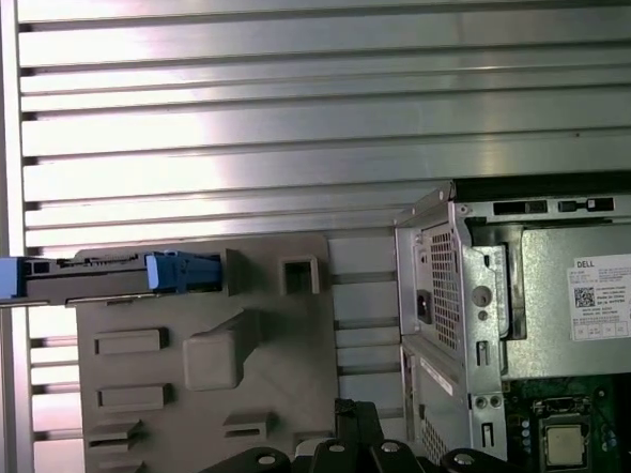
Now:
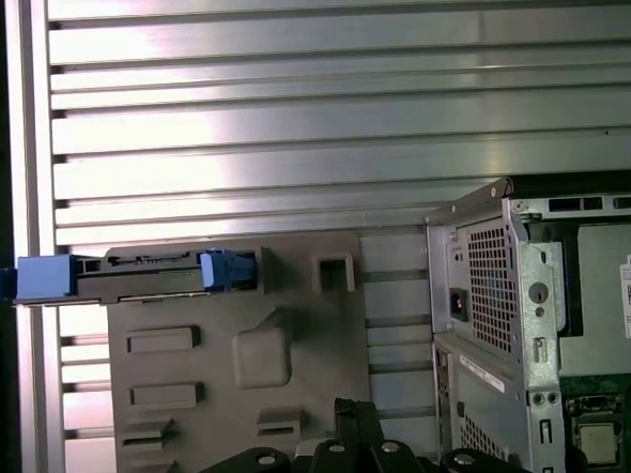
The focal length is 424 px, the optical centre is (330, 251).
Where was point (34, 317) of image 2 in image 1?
[4, 318]
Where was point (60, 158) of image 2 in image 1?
[31, 160]
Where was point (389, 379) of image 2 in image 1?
[359, 380]
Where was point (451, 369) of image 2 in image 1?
[414, 371]
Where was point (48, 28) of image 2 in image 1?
[18, 30]
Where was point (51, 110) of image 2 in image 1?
[21, 112]
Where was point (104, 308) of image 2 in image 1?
[73, 310]
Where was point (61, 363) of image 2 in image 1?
[30, 365]
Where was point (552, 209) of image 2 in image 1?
[497, 212]
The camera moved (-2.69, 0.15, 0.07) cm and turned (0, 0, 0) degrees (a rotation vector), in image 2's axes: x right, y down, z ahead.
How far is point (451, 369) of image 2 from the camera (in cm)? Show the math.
Same point in image 1: (414, 371)
Lens distortion: small
With the camera's turn undone = (414, 371) rotated by (0, 0, 0) degrees = (414, 371)
Disparity in x = 414 − 451 = -37 px
Pixels from centre = 414 − 330 = 84 px
Depth = (focal length × move right − pixels from centre × move ahead) / disparity = (424 × (-2.69) − 84 × 0.07) / (-37) = (-1140.56 − 5.88) / (-37) = -1146.44 / (-37) = 31.0 cm
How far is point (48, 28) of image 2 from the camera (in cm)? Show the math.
Same point in image 1: (18, 30)
Lens distortion: small
With the camera's turn undone = (18, 30) rotated by (0, 0, 0) degrees = (18, 30)
Disparity in x = 18 − 48 = -30 px
Pixels from centre = 18 − 330 = -312 px
Depth = (focal length × move right − pixels from centre × move ahead) / disparity = (424 × (-2.69) − (-312) × 0.07) / (-30) = (-1140.56 − (-21.84)) / (-30) = -1118.72 / (-30) = 37.3 cm
